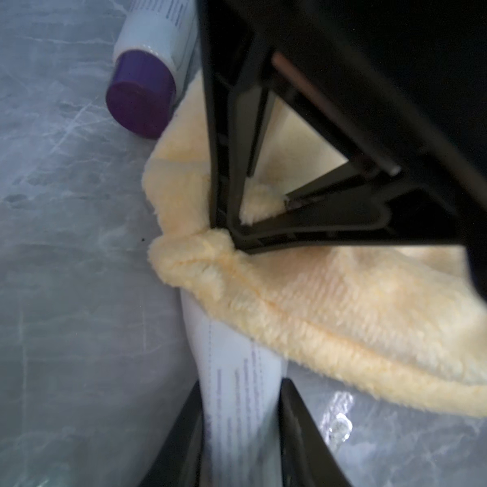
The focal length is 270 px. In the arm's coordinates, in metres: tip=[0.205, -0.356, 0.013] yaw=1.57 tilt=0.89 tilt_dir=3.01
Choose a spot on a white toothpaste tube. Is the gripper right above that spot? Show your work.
White toothpaste tube: at (235, 370)
Going straight down, the gripper lands at: (247, 393)
Gap right in the image ≈ -0.006 m
Gap up in the image ≈ 0.007 m
Image right, in the arm's axes = (cos(yaw), sin(yaw)) = (cos(1.57), sin(1.57)) = (0.001, 1.000)
Image up, in the arm's axes = (-sin(yaw), cos(yaw)) = (-1.000, 0.001)
Move = gap right × image right + gap up × image up = -0.006 × (0.001, 1.000) + 0.007 × (-1.000, 0.001) = (-0.007, -0.006) m
New position = tip + move = (0.205, -0.356) + (-0.007, -0.006) = (0.198, -0.362) m
Distance to move = √((-0.007)² + (-0.006)²) = 0.009 m
Lined up (within 0.02 m)? 0.009 < 0.02, so yes
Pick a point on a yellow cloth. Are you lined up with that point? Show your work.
Yellow cloth: at (348, 303)
Going straight down, the gripper lands at: (247, 393)
Gap right in the image ≈ 0.027 m
Gap up in the image ≈ 0.024 m
Image right, in the arm's axes = (cos(yaw), sin(yaw)) = (cos(1.57), sin(1.57)) = (0.001, 1.000)
Image up, in the arm's axes = (-sin(yaw), cos(yaw)) = (-1.000, 0.001)
Move = gap right × image right + gap up × image up = 0.027 × (0.001, 1.000) + 0.024 × (-1.000, 0.001) = (-0.024, 0.027) m
New position = tip + move = (0.205, -0.356) + (-0.024, 0.027) = (0.181, -0.329) m
Distance to move = √((-0.024)² + 0.027²) = 0.036 m
Lined up (within 0.02 m)? 0.036 ≥ 0.02, so no
